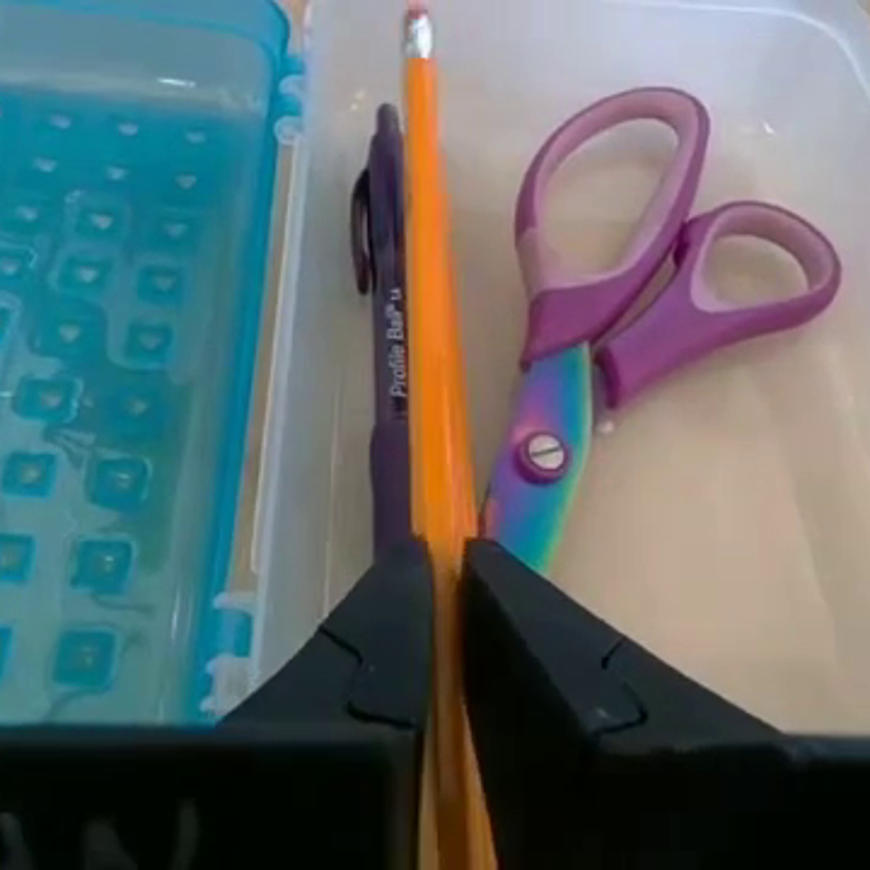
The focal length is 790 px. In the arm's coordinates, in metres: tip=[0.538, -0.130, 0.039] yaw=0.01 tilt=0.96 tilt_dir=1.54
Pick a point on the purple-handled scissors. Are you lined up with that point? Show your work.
Purple-handled scissors: pixel (598, 358)
Where the gripper would land if lowered straight down: (424, 667)
Gap right in the picture ≈ 0.040 m
Gap up in the picture ≈ 0.067 m
Picture right, in the arm's axes = (cos(yaw), sin(yaw)) = (cos(0.01), sin(0.01)) = (1.000, 0.010)
Picture up, in the arm's axes = (-sin(yaw), cos(yaw)) = (-0.010, 1.000)
Move = gap right × picture right + gap up × picture up = 0.040 × (1.000, 0.010) + 0.067 × (-0.010, 1.000) = (0.039, 0.067) m
Target = tip + move = (0.538, -0.130) + (0.039, 0.067) = (0.577, -0.063) m
Distance to move = √(0.039² + 0.067²) = 0.078 m
Lined up (within 0.02 m)? 0.078 ≥ 0.02, so no
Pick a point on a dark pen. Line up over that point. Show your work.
Dark pen: pixel (378, 189)
Where the gripper would land if lowered straight down: (424, 667)
Gap right in the picture ≈ -0.009 m
Gap up in the picture ≈ 0.104 m
Picture right, in the arm's axes = (cos(yaw), sin(yaw)) = (cos(0.01), sin(0.01)) = (1.000, 0.010)
Picture up, in the arm's axes = (-sin(yaw), cos(yaw)) = (-0.010, 1.000)
Move = gap right × picture right + gap up × picture up = -0.009 × (1.000, 0.010) + 0.104 × (-0.010, 1.000) = (-0.010, 0.104) m
Target = tip + move = (0.538, -0.130) + (-0.010, 0.104) = (0.528, -0.026) m
Distance to move = √((-0.010)² + 0.104²) = 0.104 m
Lined up to begin with (within 0.02 m)? 0.104 ≥ 0.02, so no
